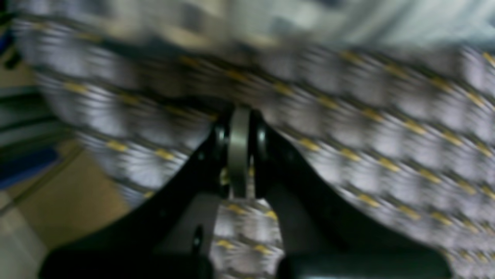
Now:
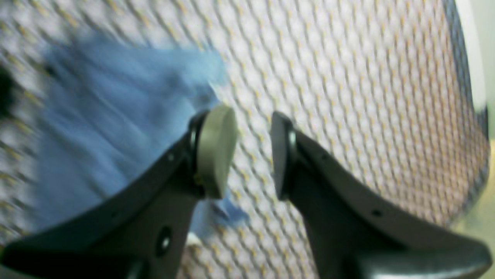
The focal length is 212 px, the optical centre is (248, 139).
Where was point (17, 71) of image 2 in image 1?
out of view
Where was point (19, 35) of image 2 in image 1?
out of view
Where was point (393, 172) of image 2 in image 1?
out of view
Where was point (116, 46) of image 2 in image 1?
out of view
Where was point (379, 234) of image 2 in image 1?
on the gripper
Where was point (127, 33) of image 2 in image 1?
out of view
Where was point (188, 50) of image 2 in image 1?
out of view
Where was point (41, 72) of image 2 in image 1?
out of view
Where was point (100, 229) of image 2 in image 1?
on the gripper
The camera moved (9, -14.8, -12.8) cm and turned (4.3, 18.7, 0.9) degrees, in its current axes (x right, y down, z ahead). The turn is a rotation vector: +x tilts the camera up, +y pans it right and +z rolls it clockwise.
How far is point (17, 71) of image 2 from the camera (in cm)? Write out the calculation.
Same point in image 1: out of view, so can't triangulate
Depth by eye ≈ 18.1 cm
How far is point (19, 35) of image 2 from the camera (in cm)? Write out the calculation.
Same point in image 1: out of view, so can't triangulate
Depth by eye ≈ 17.8 cm
